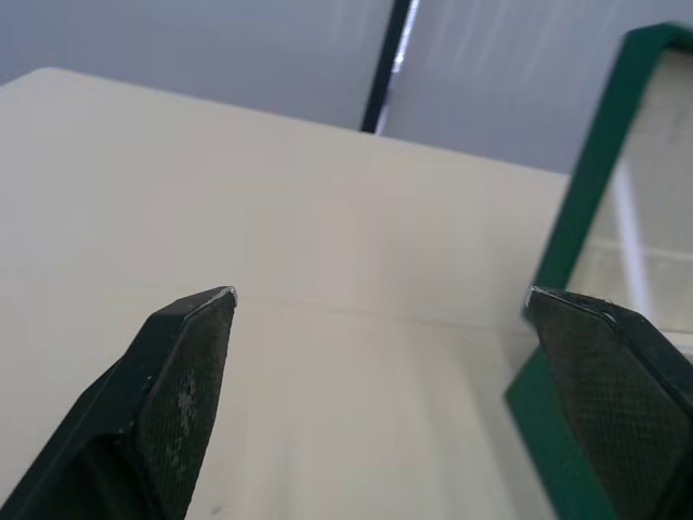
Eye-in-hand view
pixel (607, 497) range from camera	7.2 cm.
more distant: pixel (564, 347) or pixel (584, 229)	Pixel (584, 229).
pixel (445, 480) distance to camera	21.8 cm.
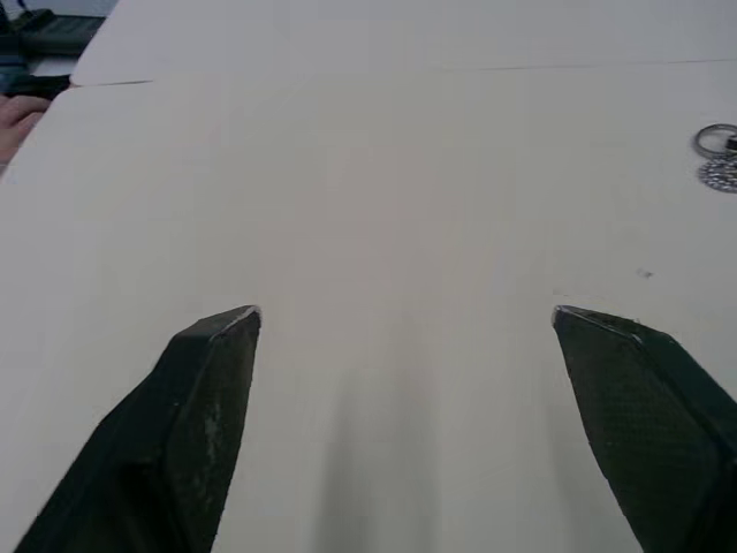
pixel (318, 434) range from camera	15.5 cm.
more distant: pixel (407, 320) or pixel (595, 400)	Pixel (407, 320).
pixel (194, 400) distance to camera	6.3 cm.
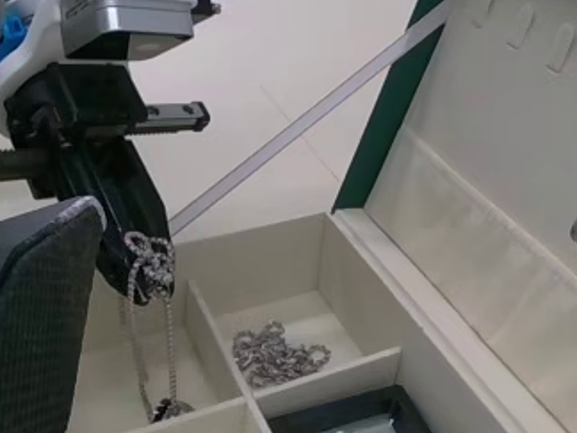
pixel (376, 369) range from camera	32.8 cm.
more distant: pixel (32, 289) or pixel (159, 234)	Pixel (159, 234).
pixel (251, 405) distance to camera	29.9 cm.
